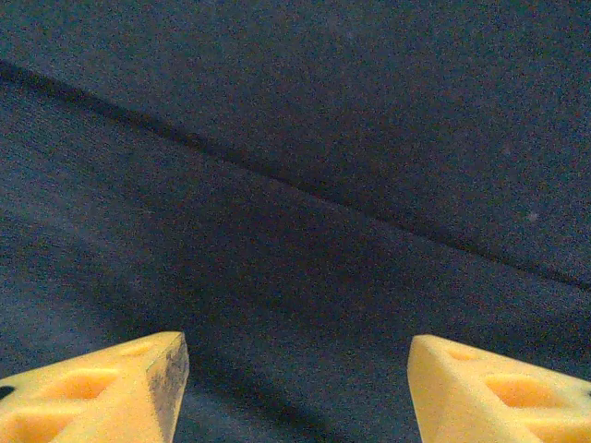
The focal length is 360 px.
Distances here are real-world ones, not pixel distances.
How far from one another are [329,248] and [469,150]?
0.181ft

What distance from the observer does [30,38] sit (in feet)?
0.307

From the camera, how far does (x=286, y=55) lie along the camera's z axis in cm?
10.3

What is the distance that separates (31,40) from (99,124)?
0.083ft

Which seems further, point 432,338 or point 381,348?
point 381,348

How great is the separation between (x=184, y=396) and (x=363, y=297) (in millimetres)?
68

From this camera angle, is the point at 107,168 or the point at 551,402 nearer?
the point at 551,402

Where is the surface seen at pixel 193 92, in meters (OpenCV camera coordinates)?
(-0.028, -0.036, 0.102)

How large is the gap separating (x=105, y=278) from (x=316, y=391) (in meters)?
0.080

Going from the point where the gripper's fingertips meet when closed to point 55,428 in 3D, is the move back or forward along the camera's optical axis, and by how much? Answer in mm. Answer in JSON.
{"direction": "back", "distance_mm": 34}

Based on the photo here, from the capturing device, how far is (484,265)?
4.96 inches

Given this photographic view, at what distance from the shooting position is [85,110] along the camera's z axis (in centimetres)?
9.9

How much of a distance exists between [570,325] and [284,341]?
10.9 cm

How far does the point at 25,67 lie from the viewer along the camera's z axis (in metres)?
0.095

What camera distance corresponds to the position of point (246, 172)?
0.108 meters

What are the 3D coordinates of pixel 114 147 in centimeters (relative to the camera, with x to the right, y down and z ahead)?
(-5.0, -2.1, 10.2)

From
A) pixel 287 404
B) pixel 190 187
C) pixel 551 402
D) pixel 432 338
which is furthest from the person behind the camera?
pixel 287 404

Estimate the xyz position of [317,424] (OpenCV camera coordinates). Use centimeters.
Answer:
(0.8, 7.3, 13.0)

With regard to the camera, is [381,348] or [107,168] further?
[381,348]

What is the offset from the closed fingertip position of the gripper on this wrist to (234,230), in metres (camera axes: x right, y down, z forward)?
(-0.020, -0.031, 0.017)

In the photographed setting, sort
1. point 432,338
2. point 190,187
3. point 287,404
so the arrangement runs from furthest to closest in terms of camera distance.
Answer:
point 287,404, point 190,187, point 432,338

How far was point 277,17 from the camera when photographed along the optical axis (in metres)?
0.101

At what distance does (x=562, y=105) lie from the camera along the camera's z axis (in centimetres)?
11.8

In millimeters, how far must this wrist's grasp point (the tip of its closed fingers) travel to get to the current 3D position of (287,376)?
37

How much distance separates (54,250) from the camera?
10.5 centimetres

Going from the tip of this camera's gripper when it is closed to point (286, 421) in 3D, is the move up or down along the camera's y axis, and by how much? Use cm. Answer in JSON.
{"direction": "down", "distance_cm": 3.8}

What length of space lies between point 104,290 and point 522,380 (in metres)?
0.110
